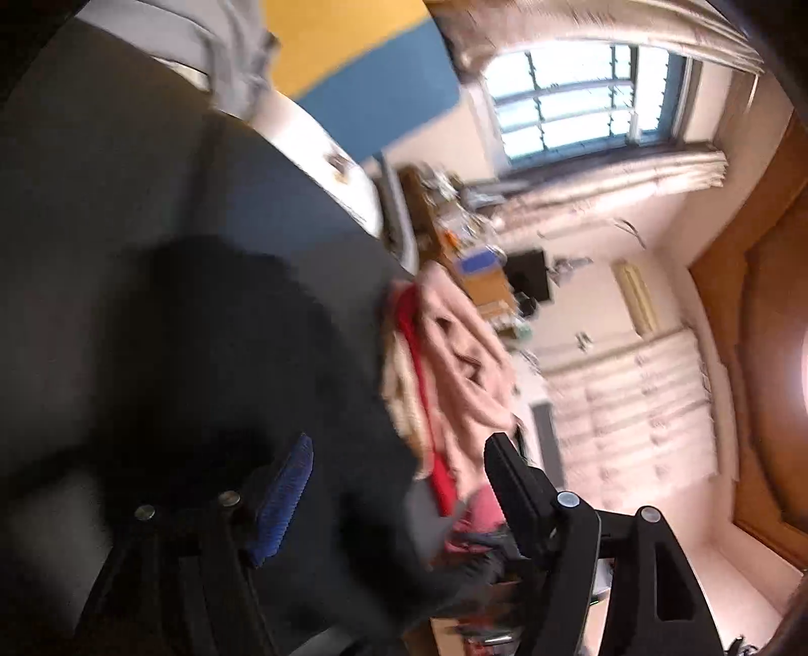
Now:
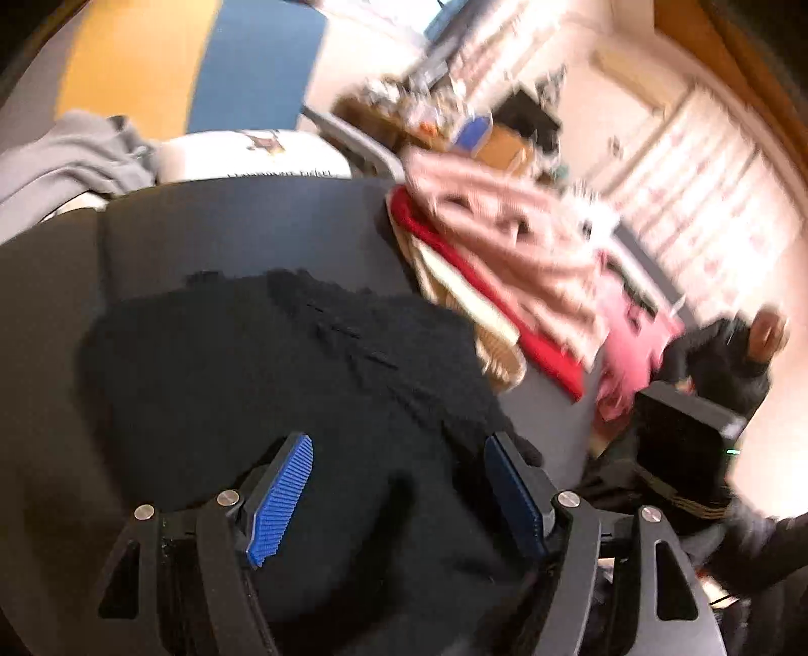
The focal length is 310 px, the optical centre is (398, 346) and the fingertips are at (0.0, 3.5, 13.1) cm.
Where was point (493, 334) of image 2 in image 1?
[416, 437]
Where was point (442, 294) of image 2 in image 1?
[395, 387]
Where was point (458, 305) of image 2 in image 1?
[403, 402]
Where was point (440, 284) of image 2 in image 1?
[398, 380]
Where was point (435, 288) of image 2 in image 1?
[391, 379]
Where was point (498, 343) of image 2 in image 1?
[416, 446]
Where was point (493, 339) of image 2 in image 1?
[414, 442]
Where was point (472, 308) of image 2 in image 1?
[412, 411]
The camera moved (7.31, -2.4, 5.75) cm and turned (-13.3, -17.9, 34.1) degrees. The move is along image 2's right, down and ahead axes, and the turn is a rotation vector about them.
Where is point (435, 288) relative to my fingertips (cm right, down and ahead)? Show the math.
Match in image 1: (391, 379)
Lens distortion: small
Corrected for the turn = (391, 379) rotated by (13.3, 17.9, -34.1) degrees = (485, 279)
Disparity in x = 485 - 435 = 50 px
Pixels from centre = 485 - 398 = 87 px
Depth = (focal length × move right - pixels from centre × move ahead) / disparity = (310 × 7.31 - 87 × 5.75) / 50 = (2266.1 - 500.25) / 50 = 1765.85 / 50 = 35.3 cm
Right of the camera ≈ 4.3 cm
Down from the camera ≈ -6.8 cm
From the fingertips = (right, down, depth) - fingertips = (4.3, -6.8, 35.3) - (0.0, 3.5, 13.1) = (4.3, -10.3, 22.2) cm
Between the fingers? no
